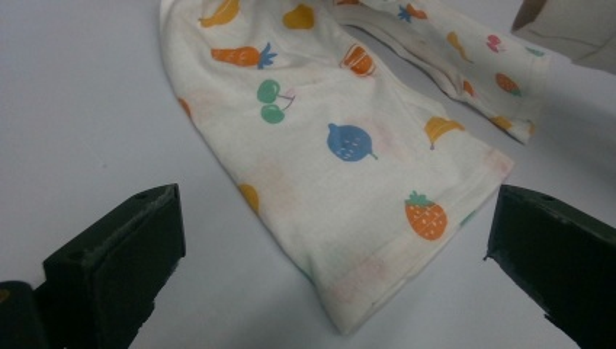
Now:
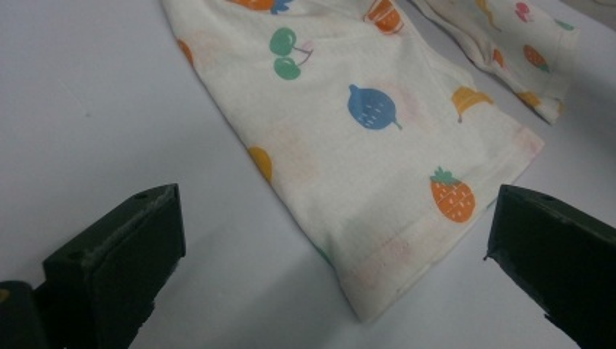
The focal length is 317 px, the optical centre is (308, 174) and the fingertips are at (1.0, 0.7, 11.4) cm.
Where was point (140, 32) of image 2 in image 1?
[147, 94]
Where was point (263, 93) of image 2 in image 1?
[251, 137]
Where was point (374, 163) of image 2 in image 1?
[351, 191]
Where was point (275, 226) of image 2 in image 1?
[262, 251]
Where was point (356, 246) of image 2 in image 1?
[334, 265]
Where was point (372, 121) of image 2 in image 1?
[350, 154]
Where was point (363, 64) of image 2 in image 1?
[341, 104]
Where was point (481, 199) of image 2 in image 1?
[453, 218]
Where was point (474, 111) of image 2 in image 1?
[446, 138]
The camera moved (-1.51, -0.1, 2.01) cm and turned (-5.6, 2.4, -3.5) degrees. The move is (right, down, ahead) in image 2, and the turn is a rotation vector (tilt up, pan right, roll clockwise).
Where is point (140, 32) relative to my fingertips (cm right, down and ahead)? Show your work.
Same point in image 1: (147, 94)
Lens distortion: small
Without the rotation = (147, 94) rotated by (5.6, -2.4, 3.5) degrees = (131, 47)
Parallax in y = 47 - 32 = 15 px
Pixels from centre = 47 - 174 = -127 px
Depth = (focal length * move down - pixels from centre * move ahead) / parallax = (317 * (-0.1) - (-127) * 2.01) / 15 = (-31.7 - (-255.27)) / 15 = 223.57 / 15 = 14.9 cm
Right of the camera ≈ -8.0 cm
Down from the camera ≈ -6.8 cm
From the fingertips = (right, down, depth) - fingertips = (-8.0, -6.8, 14.9) - (1.0, 0.7, 11.4) = (-9.0, -7.5, 3.5) cm
Between the fingers? no
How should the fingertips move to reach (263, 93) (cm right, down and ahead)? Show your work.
Same point in image 1: (251, 137)
Lens distortion: small
Without the rotation = (251, 137) rotated by (5.6, -2.4, 3.5) degrees = (239, 101)
Parallax in x = 239 - 263 = -24 px
Pixels from centre = 239 - 308 = -69 px
Depth = (focal length * move right - pixels from centre * move ahead) / parallax = (317 * (-1.51) - (-69) * 2.01) / (-24) = (-478.67 - (-138.69)) / (-24) = -339.98 / (-24) = 14.2 cm
Right of the camera = (x - centre x) * depth / focal length = (263 - 308) * 14.2 / 317 = -2.0 cm
Down from the camera = (y - centre y) * depth / focal length = (93 - 174) * 14.2 / 317 = -3.6 cm
From the fingertips = (right, down, depth) - fingertips = (-2.0, -3.6, 14.2) - (1.0, 0.7, 11.4) = (-3.0, -4.3, 2.8) cm
Between the fingers? no
